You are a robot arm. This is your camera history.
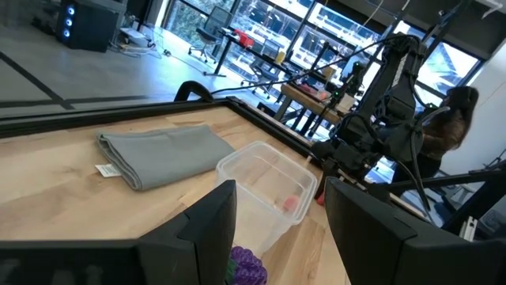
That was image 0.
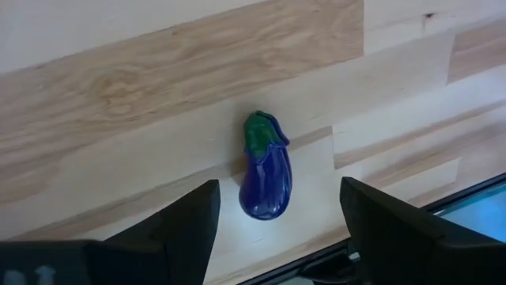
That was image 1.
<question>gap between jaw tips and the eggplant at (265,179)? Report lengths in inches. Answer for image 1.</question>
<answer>2 in.</answer>
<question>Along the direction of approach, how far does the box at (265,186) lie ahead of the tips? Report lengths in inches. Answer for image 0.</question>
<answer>13 in.</answer>
